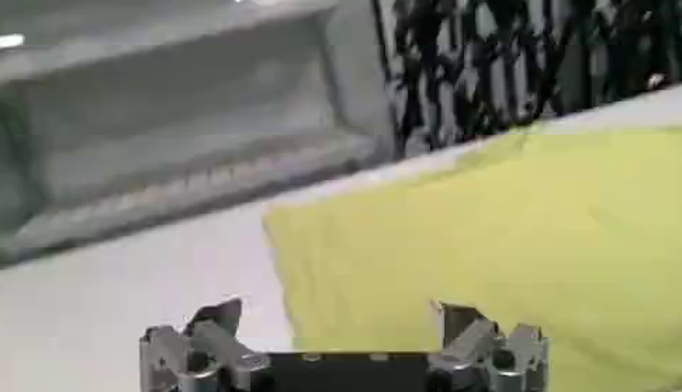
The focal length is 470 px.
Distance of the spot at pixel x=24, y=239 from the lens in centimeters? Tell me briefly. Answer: The depth is 99 cm.
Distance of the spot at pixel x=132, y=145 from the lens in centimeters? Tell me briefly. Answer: The depth is 134 cm.
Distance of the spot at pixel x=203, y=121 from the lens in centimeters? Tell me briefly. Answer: The depth is 138 cm.
